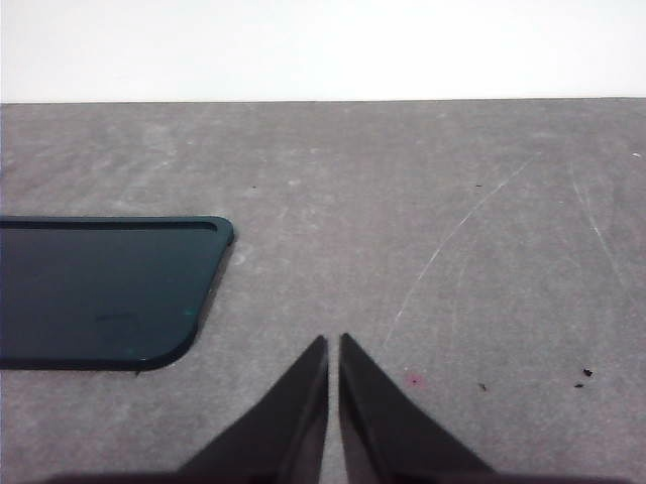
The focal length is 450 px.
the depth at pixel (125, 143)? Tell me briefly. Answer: The depth at pixel (125, 143) is 55.6 cm.
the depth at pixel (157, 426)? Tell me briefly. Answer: The depth at pixel (157, 426) is 23.3 cm.
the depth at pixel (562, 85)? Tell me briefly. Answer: The depth at pixel (562, 85) is 65.8 cm.
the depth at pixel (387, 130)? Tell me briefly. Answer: The depth at pixel (387, 130) is 57.9 cm.
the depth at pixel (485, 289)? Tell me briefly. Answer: The depth at pixel (485, 289) is 31.7 cm.
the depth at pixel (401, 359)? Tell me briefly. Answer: The depth at pixel (401, 359) is 26.6 cm.
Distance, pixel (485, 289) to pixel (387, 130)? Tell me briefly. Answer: The 3D distance between pixel (485, 289) and pixel (387, 130) comes to 31.7 cm.
